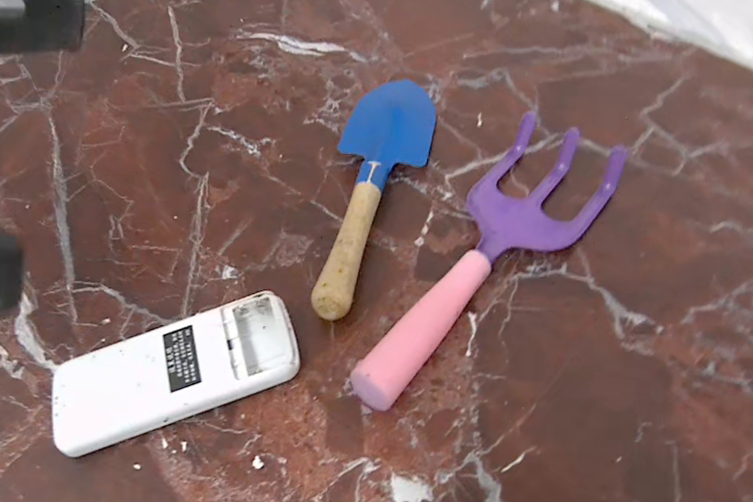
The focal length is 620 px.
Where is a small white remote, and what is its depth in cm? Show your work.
Position in the image: (219, 355)
Edges: (53, 415), (292, 330)
Apparent size = √((292 - 53)² + (415 - 330)²) = 254 px
Actual size ≈ 13.3 cm
Depth = focal length × actual size / apparent size = 620 × 13.3 / 254 = 32.5 cm
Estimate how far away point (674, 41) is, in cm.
45.8
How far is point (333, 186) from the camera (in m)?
0.421
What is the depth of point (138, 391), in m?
0.329
